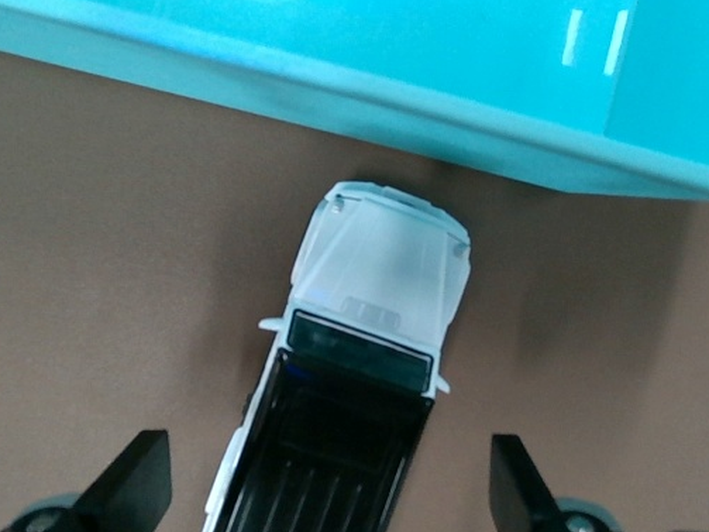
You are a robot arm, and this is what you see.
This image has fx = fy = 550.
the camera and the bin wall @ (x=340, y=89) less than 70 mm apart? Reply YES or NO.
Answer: NO
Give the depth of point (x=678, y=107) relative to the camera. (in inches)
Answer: 6.1 in
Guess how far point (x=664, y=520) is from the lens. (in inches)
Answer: 7.8 in
